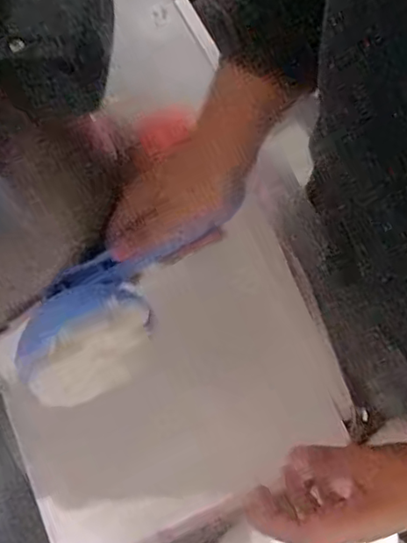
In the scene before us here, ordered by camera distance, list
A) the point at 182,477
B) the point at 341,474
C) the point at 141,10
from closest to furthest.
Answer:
the point at 341,474
the point at 182,477
the point at 141,10

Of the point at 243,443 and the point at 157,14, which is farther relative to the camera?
the point at 157,14

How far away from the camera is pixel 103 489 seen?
545mm

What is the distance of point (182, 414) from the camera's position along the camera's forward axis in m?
0.553

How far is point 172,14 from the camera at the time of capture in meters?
0.684

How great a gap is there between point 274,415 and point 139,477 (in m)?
0.136

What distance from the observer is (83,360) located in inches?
15.89

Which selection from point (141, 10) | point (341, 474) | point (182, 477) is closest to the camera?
point (341, 474)

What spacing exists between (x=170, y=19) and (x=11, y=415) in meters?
0.461

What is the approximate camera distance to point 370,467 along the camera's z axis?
39.2 cm

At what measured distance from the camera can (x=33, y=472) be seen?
56.1cm

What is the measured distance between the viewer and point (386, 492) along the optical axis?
0.384 meters

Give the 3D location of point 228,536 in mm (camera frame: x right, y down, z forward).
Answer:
(22, 233, 518)

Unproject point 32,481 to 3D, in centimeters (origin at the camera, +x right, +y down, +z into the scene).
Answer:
(-16.0, 19.7, 56.2)

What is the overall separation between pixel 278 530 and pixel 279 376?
18.2 cm

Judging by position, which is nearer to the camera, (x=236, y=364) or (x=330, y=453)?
(x=330, y=453)

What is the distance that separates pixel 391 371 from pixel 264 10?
2.347 ft

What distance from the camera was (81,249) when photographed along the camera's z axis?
53.4cm

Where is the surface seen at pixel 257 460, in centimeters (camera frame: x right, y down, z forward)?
(4.9, 17.2, 53.3)

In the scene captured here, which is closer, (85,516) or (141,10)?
(85,516)

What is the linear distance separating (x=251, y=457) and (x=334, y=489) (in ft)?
0.506

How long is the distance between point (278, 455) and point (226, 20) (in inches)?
30.99

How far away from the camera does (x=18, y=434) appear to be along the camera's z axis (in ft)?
1.880
